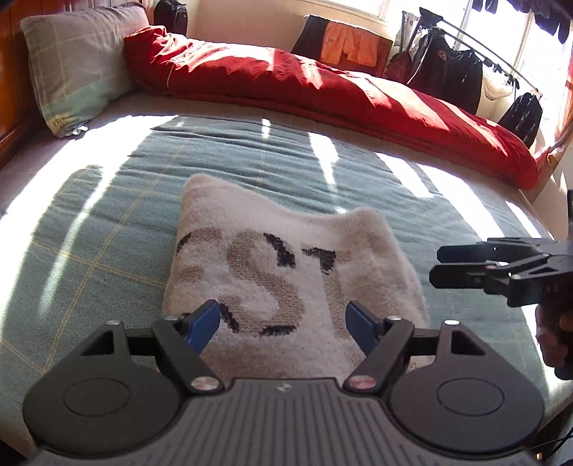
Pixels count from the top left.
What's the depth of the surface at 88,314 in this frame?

Somewhere near 21.0 cm.

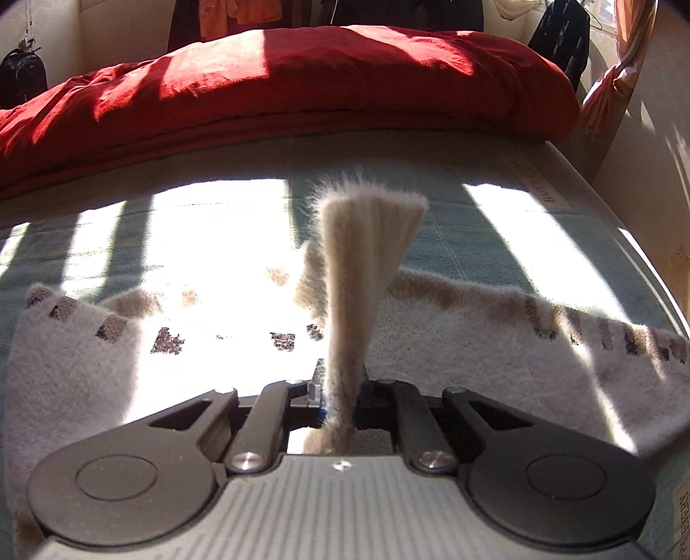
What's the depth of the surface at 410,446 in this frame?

Somewhere near 6.5 cm.

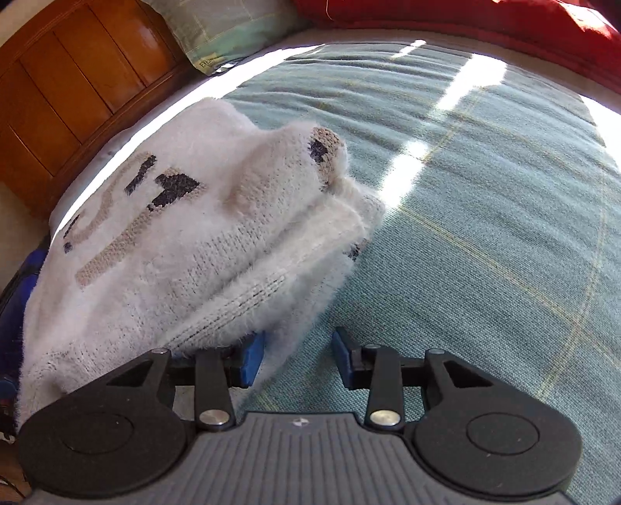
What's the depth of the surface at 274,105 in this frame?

Somewhere near 34.5 cm.

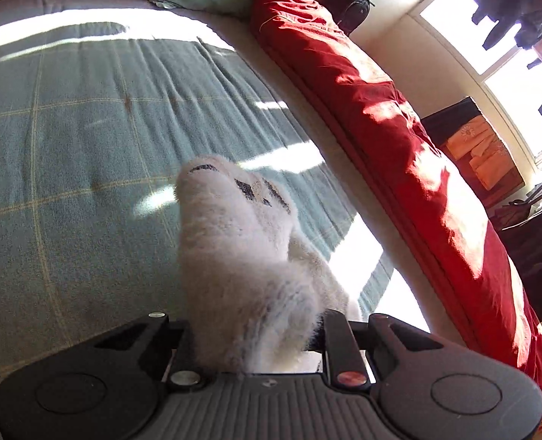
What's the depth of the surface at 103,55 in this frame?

Somewhere near 38.5 cm.

